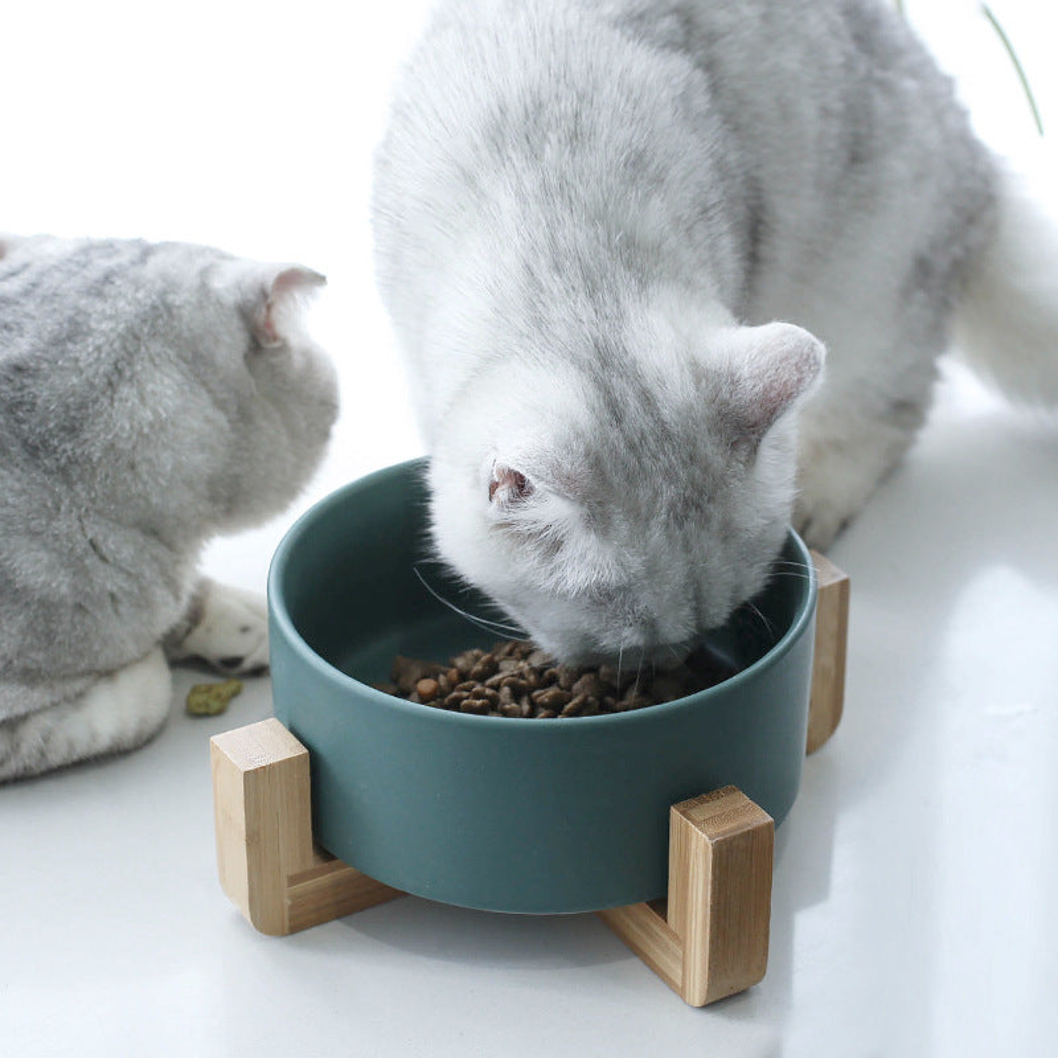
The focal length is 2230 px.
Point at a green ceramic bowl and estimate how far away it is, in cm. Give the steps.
Pixel: (507, 767)
Endpoints: (273, 660), (788, 807)
Size in the image = √((788 − 273)² + (807 − 660)²) = 536 px
Actual size ≈ 14.9 cm
Distance = focal length × actual size ÷ size in the image = 2230 × 14.9 ÷ 536 = 62.0 cm
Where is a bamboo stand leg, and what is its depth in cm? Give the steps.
Pixel: (709, 899)
Endpoints: (685, 1000), (735, 788)
Size in the image = √((735 − 685)² + (1000 − 788)²) = 218 px
Actual size ≈ 6.0 cm
Distance = focal length × actual size ÷ size in the image = 2230 × 6.0 ÷ 218 = 61.4 cm
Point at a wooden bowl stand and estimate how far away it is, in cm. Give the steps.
Pixel: (660, 933)
Endpoints: (221, 848), (771, 843)
Size in the image = √((771 − 221)² + (848 − 843)²) = 550 px
Actual size ≈ 15.5 cm
Distance = focal length × actual size ÷ size in the image = 2230 × 15.5 ÷ 550 = 62.8 cm
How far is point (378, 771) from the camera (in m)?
0.616
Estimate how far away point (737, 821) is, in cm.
60.7
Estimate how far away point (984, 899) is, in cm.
67.0
